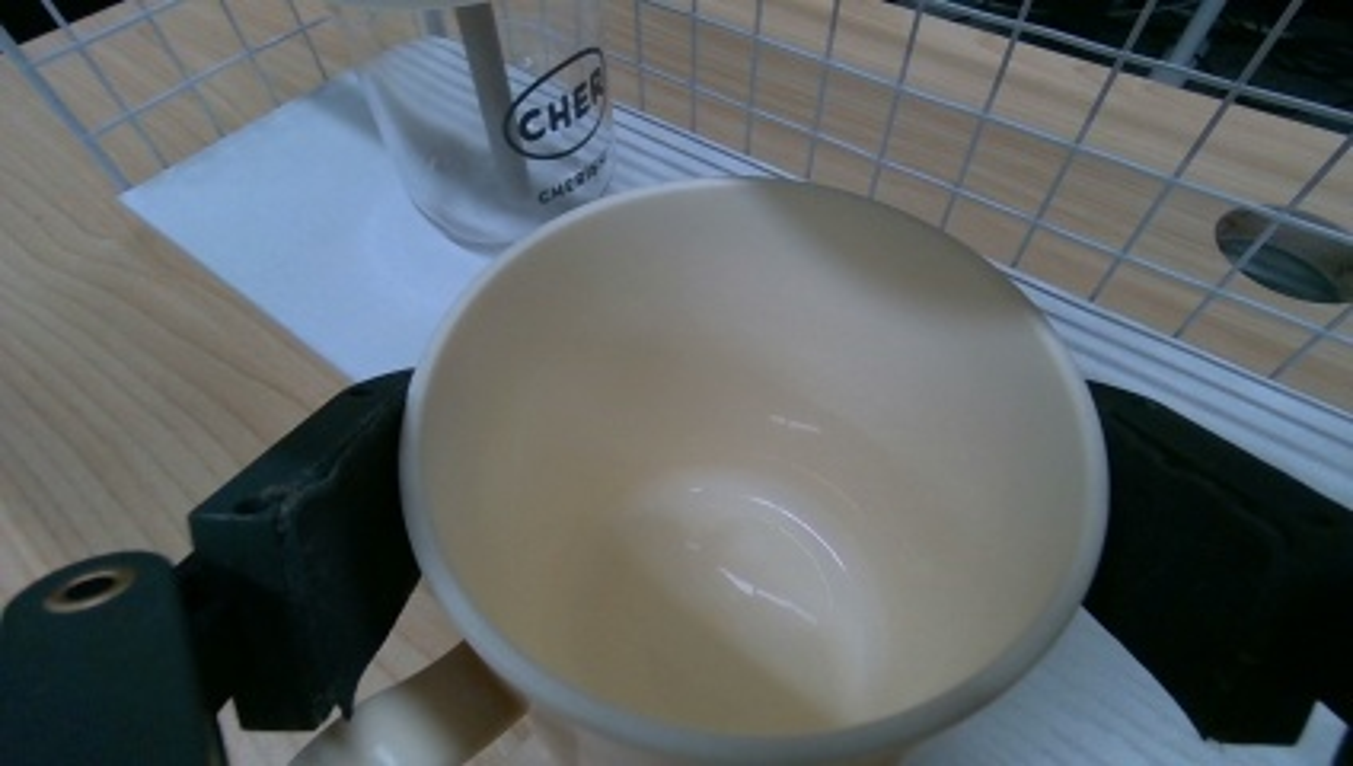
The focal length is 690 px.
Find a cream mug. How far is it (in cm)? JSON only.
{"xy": [751, 480], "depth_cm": 14.5}
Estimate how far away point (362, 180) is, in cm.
25.6
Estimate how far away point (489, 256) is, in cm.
22.9
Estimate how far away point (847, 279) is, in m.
0.111
